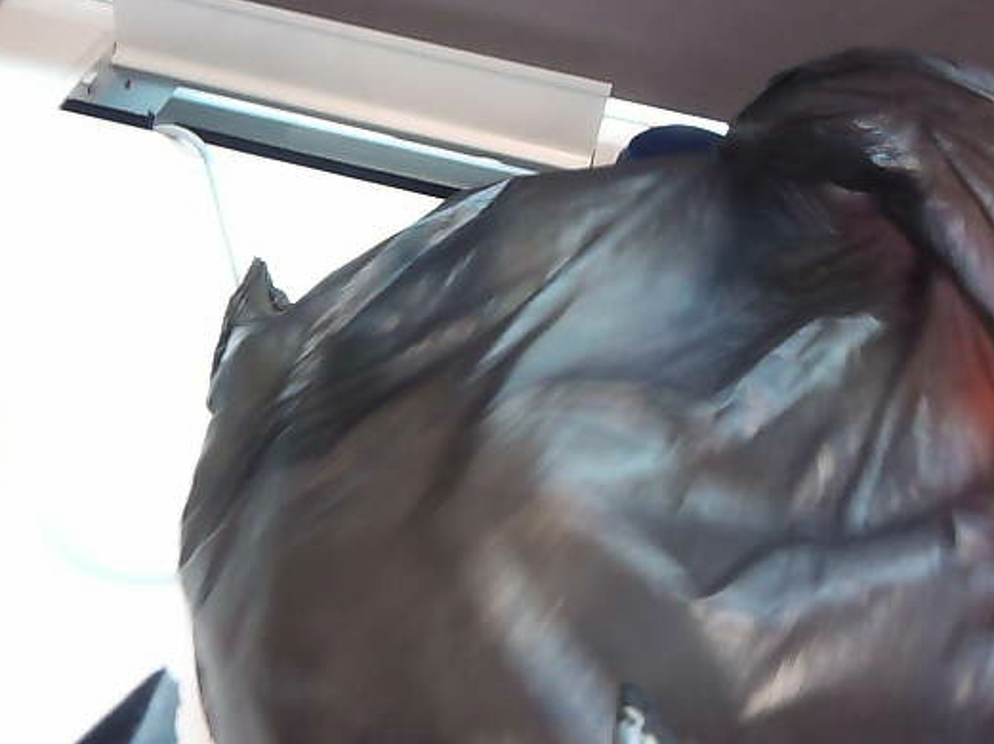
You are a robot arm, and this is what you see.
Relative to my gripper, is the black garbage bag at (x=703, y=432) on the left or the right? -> Pretty sure it's right.
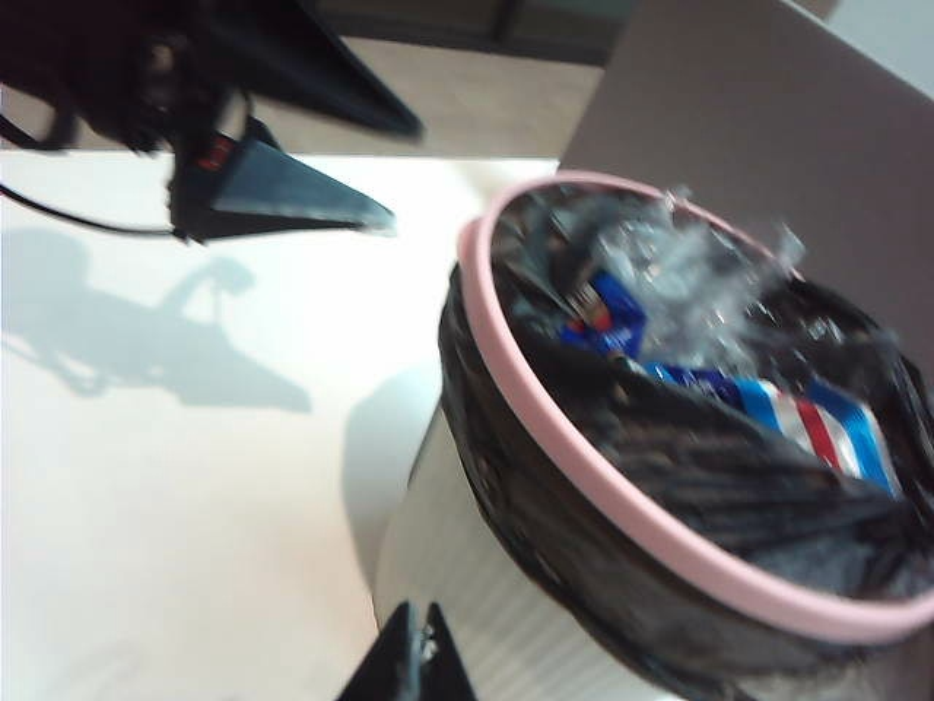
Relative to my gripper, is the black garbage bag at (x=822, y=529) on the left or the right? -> Pretty sure it's right.
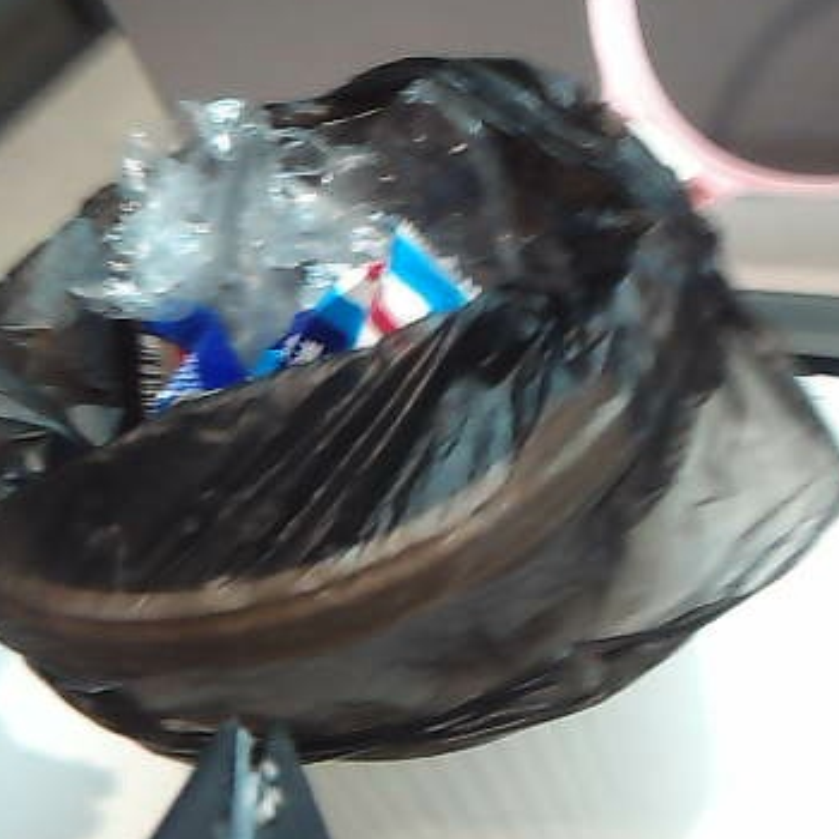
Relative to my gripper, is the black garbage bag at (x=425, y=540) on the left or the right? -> Pretty sure it's right.
